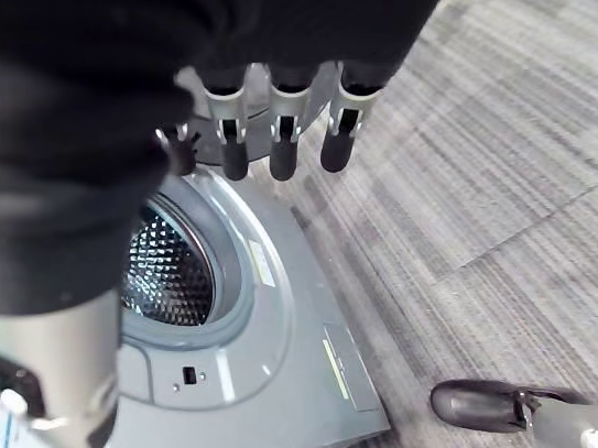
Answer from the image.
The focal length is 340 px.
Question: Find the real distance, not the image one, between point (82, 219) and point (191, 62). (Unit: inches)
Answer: 1.4

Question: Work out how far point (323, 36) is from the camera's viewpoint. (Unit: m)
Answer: 0.077

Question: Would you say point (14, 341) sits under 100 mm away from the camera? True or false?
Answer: True.

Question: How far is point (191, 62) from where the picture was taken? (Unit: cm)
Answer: 6.6

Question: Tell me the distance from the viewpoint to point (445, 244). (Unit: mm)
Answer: 606

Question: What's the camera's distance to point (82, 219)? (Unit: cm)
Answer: 5.9

